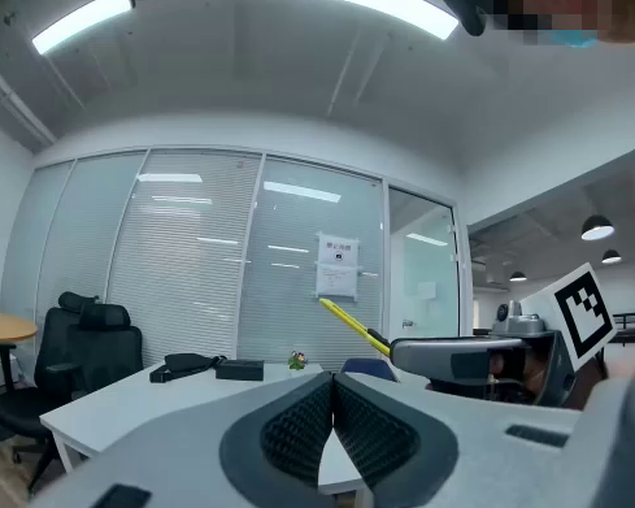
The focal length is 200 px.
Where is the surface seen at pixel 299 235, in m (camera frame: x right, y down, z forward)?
(-0.132, -0.133, 1.424)

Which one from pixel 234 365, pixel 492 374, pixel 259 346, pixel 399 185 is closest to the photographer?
pixel 492 374

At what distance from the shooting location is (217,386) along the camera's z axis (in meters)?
0.708

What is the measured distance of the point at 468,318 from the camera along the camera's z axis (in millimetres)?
1522

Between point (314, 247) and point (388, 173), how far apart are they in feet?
3.466

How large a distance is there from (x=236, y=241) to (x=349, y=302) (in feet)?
2.984

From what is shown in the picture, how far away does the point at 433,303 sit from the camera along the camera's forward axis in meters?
1.544

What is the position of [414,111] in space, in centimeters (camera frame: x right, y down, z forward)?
(113.5, -176.2, 198.0)

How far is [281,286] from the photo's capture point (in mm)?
1306

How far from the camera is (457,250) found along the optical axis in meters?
1.728

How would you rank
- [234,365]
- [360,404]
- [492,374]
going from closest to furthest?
[360,404] < [492,374] < [234,365]

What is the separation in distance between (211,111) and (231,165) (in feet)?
2.451

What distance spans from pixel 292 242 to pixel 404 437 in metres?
1.379

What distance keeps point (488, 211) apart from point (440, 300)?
1.039 meters

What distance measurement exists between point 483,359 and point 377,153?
204.6cm

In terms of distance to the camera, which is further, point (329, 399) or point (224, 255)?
point (224, 255)

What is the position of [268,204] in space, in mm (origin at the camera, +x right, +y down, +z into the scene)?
(-366, -371, 1443)

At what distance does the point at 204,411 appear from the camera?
0.056 meters

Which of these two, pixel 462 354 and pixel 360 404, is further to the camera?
pixel 462 354

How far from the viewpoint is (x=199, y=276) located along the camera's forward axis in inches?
47.79

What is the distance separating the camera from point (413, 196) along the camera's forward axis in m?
1.802

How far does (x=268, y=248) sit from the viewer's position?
1.356 metres
